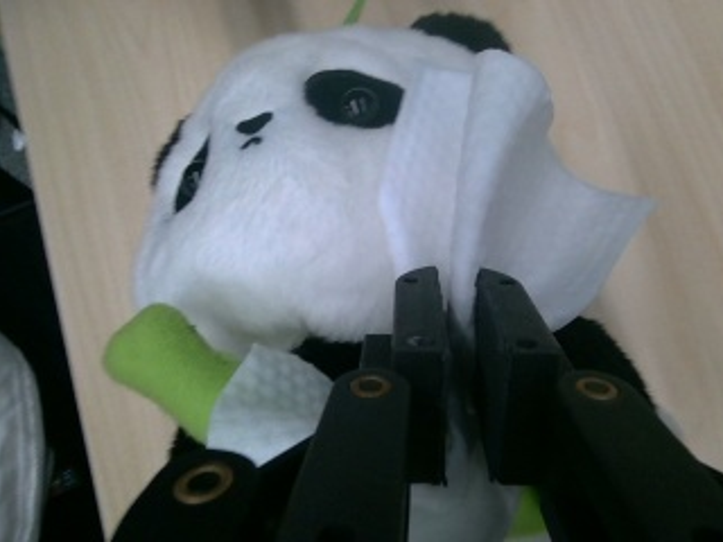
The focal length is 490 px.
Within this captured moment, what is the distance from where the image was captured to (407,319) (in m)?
0.084

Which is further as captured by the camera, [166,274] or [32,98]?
[32,98]

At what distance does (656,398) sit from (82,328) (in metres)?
0.252

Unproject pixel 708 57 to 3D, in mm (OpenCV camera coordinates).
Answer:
(162, -100, 215)

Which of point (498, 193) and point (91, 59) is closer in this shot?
point (498, 193)

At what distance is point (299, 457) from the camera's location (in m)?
0.066

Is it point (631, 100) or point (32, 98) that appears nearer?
point (631, 100)

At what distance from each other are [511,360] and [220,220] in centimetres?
7.4

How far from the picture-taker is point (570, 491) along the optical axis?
6.1cm

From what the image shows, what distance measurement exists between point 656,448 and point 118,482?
224 millimetres

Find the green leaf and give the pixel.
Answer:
[163, 364]

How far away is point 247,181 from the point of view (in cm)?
12.2

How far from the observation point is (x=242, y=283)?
0.323 ft

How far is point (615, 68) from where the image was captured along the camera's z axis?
0.220 m

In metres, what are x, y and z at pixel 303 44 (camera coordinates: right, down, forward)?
(-0.015, -0.059, 0.128)

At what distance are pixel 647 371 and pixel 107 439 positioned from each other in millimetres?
232

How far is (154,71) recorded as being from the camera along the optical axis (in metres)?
0.250

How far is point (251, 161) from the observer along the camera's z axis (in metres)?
0.123
